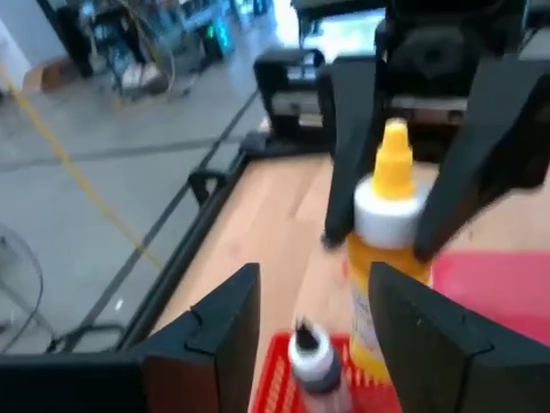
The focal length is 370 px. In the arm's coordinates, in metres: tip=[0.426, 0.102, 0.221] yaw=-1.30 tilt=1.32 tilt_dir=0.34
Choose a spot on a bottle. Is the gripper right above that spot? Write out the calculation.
Bottle: pixel (314, 357)
Where the gripper would land: below the image
Gap right in the image ≈ -0.022 m
Gap up in the image ≈ 0.057 m
Image right, in the arm's axes = (cos(yaw), sin(yaw)) = (cos(-1.30), sin(-1.30)) = (0.267, -0.964)
Image up, in the arm's axes = (-sin(yaw), cos(yaw)) = (0.964, 0.267)
Move = gap right × image right + gap up × image up = -0.022 × (0.267, -0.964) + 0.057 × (0.964, 0.267) = (0.049, 0.036) m
New position = tip + move = (0.426, 0.102) + (0.049, 0.036) = (0.475, 0.138) m
Distance to move = √(0.049² + 0.036²) = 0.061 m
Lined up (within 0.02 m)? 0.061 ≥ 0.02, so no
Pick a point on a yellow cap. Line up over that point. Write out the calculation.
Yellow cap: pixel (393, 187)
Where the gripper would land: below the image
Gap right in the image ≈ 0.030 m
Gap up in the image ≈ 0.023 m
Image right, in the arm's axes = (cos(yaw), sin(yaw)) = (cos(-1.30), sin(-1.30)) = (0.267, -0.964)
Image up, in the arm's axes = (-sin(yaw), cos(yaw)) = (0.964, 0.267)
Move = gap right × image right + gap up × image up = 0.030 × (0.267, -0.964) + 0.023 × (0.964, 0.267) = (0.030, -0.023) m
New position = tip + move = (0.426, 0.102) + (0.030, -0.023) = (0.456, 0.079) m
Distance to move = √(0.030² + (-0.023)²) = 0.038 m
Lined up before moving (within 0.02 m)? 0.038 ≥ 0.02, so no
